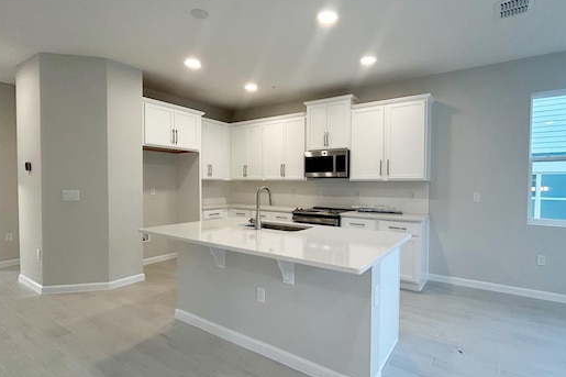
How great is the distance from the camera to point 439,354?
2.22 m

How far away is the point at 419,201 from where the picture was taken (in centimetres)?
402

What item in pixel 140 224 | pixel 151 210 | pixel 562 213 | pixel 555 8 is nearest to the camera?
pixel 555 8

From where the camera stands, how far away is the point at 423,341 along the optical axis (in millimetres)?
2420

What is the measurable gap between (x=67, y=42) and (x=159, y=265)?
3.25 m

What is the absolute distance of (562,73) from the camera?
3.10m

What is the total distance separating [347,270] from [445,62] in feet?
10.8

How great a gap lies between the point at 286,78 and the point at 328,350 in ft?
11.6

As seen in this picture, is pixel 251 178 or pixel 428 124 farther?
pixel 251 178

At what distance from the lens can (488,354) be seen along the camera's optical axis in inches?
86.3

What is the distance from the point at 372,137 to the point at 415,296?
85.0 inches

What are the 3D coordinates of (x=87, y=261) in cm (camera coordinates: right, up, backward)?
(-240, -90, -386)

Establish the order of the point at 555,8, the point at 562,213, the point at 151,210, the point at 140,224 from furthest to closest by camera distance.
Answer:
the point at 151,210 → the point at 140,224 → the point at 562,213 → the point at 555,8

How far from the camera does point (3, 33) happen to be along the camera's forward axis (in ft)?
10.6

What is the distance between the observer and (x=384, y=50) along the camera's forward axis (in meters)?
3.21

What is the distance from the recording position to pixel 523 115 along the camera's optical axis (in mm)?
3317

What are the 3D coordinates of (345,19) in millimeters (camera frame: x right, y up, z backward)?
(579, 1526, -2633)

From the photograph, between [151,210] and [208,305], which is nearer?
[208,305]

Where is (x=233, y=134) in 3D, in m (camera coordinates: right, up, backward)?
(-0.91, 1.03, -5.76)

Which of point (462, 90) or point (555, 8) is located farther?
point (462, 90)

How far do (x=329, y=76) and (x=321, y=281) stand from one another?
3074 mm

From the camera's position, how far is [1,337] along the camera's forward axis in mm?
2746

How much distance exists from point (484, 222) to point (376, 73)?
2.41 m
